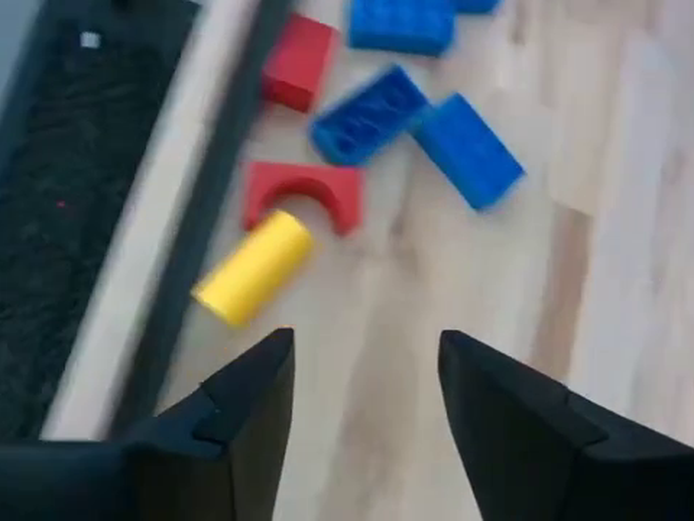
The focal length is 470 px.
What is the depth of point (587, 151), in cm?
31.0
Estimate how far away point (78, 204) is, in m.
0.502
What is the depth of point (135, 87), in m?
0.528
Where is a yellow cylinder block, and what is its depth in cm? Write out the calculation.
Pixel: (252, 268)
Endpoints: (213, 313), (303, 223)
Size in the image = √((303 - 213)² + (313 - 223)²) = 127 px
True size ≈ 6.2 cm
Depth = focal length · true size / size in the image = 470 · 6.2 / 127 = 22.9 cm
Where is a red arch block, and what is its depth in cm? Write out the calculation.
Pixel: (305, 172)
Endpoints: (245, 194), (361, 203)
Size in the image = √((361 - 245)² + (203 - 194)²) = 116 px
True size ≈ 6.0 cm
Depth = focal length · true size / size in the image = 470 · 6.0 / 116 = 24.3 cm
